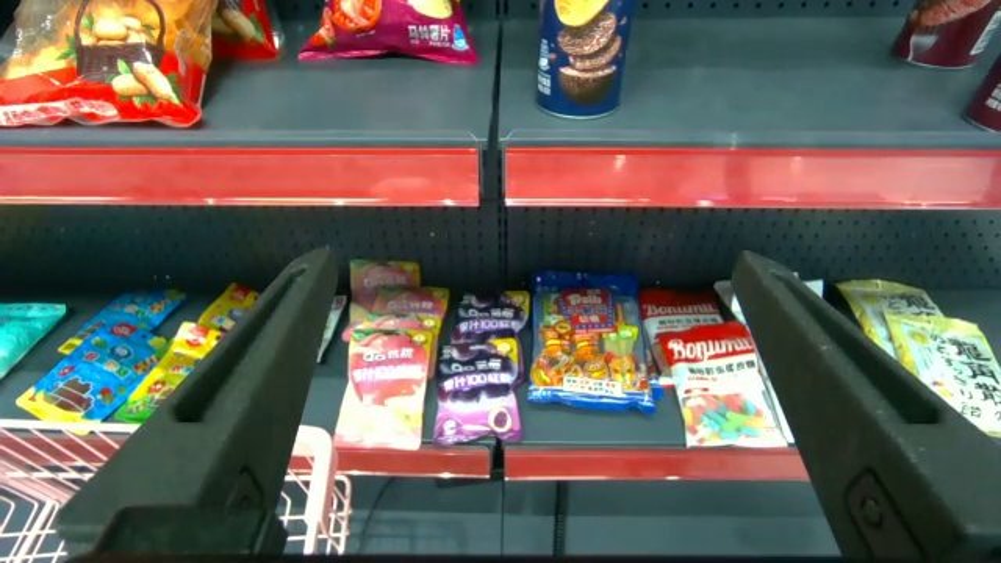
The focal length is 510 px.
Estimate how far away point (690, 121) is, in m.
0.362
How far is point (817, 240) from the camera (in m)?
0.769
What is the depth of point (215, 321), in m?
0.764
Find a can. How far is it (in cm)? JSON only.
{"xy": [585, 25], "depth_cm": 33.6}
